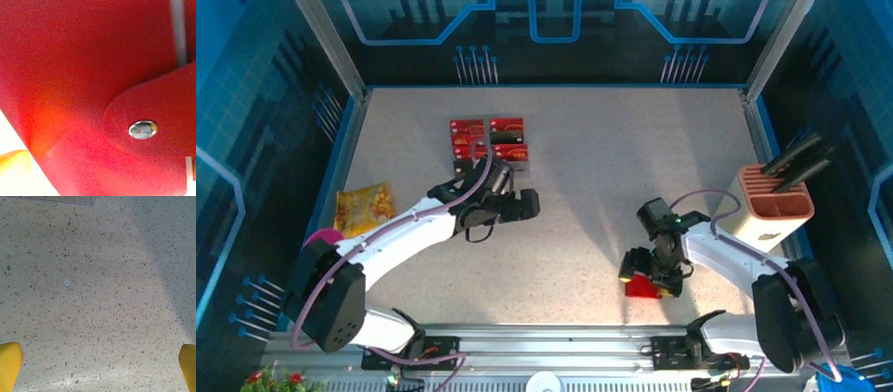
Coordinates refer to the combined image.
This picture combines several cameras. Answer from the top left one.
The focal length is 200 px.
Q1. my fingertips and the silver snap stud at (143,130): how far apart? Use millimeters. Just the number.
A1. 27

